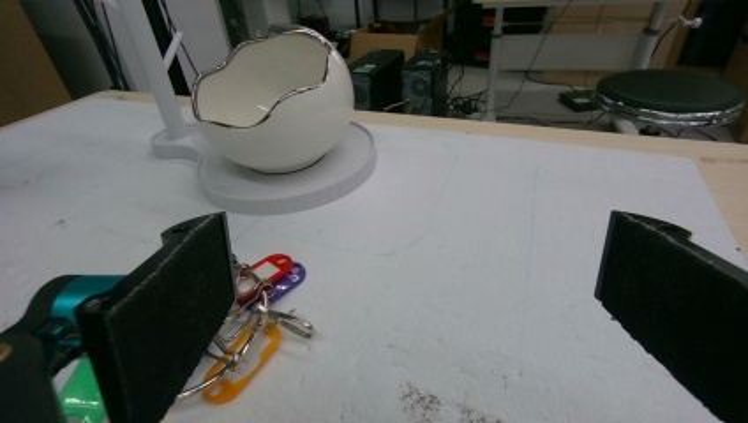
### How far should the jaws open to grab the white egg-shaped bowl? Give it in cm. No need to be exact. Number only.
12

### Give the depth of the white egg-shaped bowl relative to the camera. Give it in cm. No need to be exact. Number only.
36

